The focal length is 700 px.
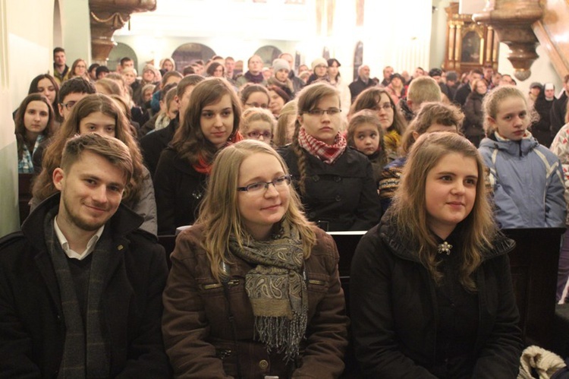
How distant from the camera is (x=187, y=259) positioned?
2.86 meters

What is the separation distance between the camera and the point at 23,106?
5.65 metres

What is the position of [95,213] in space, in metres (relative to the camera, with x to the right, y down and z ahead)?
(-0.75, 0.10, 2.79)

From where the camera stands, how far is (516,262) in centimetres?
360

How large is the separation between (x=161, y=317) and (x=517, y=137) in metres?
2.93

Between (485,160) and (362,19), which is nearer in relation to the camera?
(485,160)

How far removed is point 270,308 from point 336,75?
11887 mm

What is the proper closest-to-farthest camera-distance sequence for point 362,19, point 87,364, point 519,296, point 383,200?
point 87,364
point 519,296
point 383,200
point 362,19

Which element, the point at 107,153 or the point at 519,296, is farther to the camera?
the point at 519,296

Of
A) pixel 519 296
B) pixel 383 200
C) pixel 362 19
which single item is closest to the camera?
pixel 519 296

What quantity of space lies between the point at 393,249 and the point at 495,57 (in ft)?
74.3

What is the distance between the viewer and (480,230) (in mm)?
2955

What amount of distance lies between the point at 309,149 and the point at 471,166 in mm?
1444

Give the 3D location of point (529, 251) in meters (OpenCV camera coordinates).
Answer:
(1.26, 0.32, 3.59)

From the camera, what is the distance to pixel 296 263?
2.84 meters

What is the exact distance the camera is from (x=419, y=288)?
2.90 metres

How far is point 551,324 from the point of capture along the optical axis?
3617mm

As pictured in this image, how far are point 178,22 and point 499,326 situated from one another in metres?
32.7

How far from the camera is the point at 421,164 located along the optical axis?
300 centimetres

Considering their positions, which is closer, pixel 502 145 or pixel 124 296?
pixel 124 296

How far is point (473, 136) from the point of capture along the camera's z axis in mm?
11273

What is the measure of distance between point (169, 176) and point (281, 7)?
1271 inches

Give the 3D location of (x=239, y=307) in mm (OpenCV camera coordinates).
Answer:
(-182, 476, 2824)
